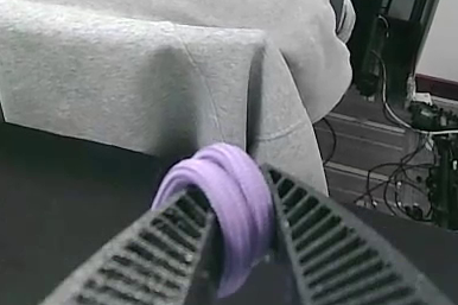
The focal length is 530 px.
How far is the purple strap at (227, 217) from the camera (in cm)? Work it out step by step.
True span ≈ 2.9 cm
Endpoints: (184, 160), (259, 259)
Span in pixels = √((259 - 184)² + (259 - 160)²) = 124 px
Distance = focal length · true span / span in pixels = 530 · 2.9 / 124 = 12.4 cm
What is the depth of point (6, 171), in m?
0.531
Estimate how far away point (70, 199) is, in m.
0.510
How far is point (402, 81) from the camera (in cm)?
203.3
